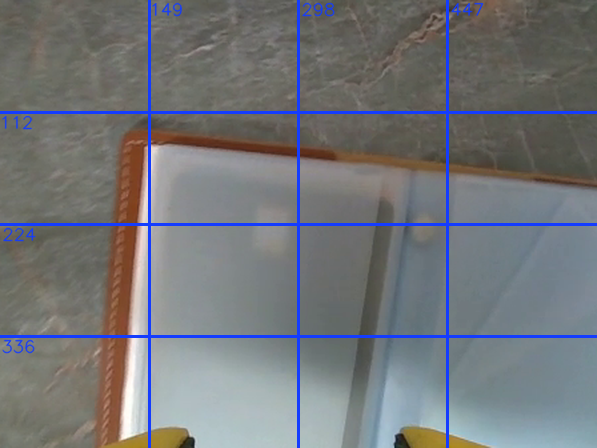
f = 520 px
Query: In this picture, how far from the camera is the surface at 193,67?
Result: 13.6 cm
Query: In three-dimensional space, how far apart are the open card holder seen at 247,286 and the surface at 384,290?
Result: 3.3 cm
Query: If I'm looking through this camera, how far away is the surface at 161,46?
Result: 13.9 cm
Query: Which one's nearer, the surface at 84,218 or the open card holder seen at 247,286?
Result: the open card holder seen at 247,286
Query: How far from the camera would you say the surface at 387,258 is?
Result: 11.5 cm
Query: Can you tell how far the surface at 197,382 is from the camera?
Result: 13.0 cm
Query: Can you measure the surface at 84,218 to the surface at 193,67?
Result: 5.3 cm
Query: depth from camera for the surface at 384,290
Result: 11.5 cm
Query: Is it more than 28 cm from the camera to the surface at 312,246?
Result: nope
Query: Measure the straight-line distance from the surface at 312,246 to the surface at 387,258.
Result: 1.7 cm
